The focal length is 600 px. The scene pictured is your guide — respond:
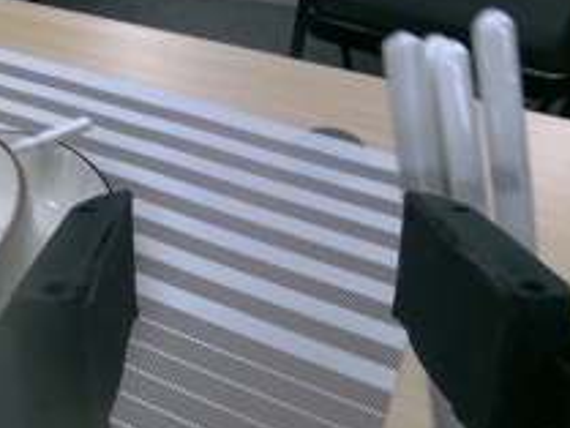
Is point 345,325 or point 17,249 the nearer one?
point 17,249

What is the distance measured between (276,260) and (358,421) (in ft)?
0.306

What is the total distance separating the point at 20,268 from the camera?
25.6 cm

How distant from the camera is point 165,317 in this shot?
0.300m

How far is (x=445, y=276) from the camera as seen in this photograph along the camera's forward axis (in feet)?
0.295

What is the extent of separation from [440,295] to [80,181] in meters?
0.272

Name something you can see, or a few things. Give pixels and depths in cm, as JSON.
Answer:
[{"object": "white chopsticks", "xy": [459, 88], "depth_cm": 12.6}]

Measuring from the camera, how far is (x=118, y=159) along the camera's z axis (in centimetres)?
36.9

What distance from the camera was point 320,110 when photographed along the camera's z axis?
403 mm

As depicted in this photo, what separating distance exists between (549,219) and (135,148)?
25.0 centimetres

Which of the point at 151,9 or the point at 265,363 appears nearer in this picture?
the point at 265,363

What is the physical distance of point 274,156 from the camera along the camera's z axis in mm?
375

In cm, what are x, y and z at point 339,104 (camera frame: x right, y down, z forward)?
(3.6, -7.4, 40.8)

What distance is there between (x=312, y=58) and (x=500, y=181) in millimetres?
1422

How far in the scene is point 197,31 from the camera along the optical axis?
5.079 ft

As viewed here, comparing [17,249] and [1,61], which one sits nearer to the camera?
[17,249]

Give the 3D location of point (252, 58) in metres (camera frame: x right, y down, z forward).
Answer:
(-0.025, -0.116, 0.437)

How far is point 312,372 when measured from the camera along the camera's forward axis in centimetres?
28.7
